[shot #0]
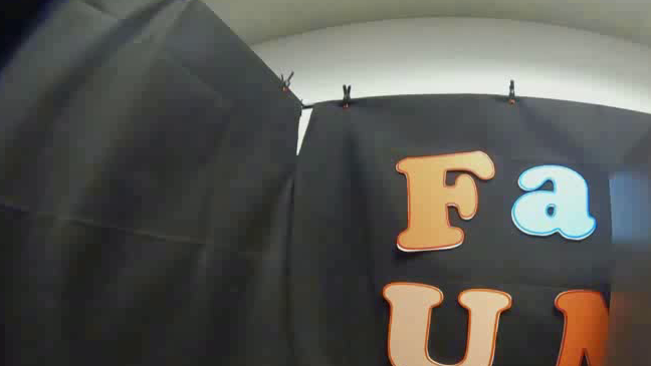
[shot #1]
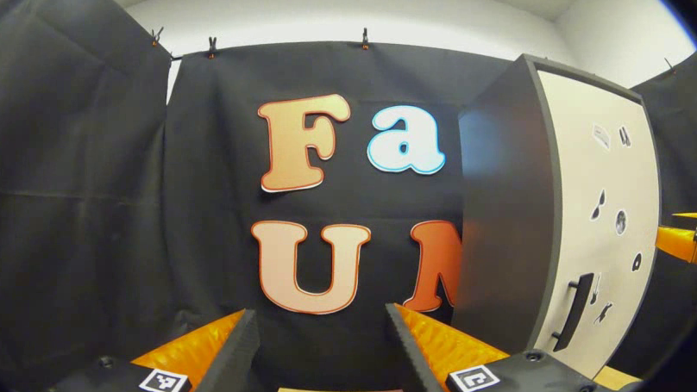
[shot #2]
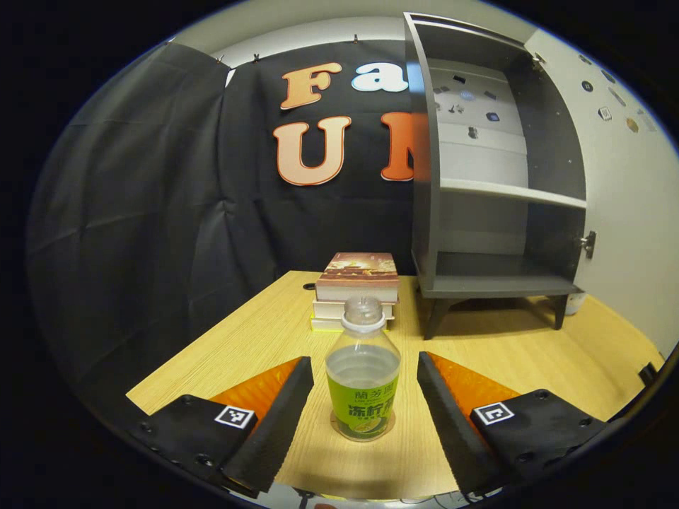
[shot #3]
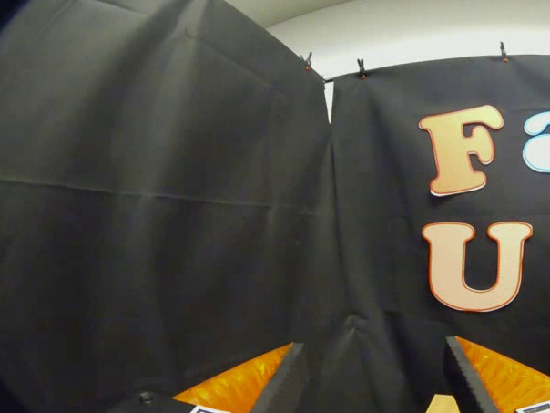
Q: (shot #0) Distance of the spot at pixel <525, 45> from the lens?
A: about 129.5cm
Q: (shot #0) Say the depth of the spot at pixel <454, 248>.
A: about 75.0cm
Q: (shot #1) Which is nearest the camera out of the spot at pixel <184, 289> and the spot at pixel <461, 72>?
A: the spot at pixel <184, 289>
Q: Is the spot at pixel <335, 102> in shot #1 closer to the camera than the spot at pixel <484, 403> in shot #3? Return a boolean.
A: false
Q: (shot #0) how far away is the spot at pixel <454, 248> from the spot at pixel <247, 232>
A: about 53.1cm
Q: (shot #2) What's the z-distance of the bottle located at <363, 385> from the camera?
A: about 14.7cm
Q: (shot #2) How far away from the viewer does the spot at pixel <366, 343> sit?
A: about 15.8cm
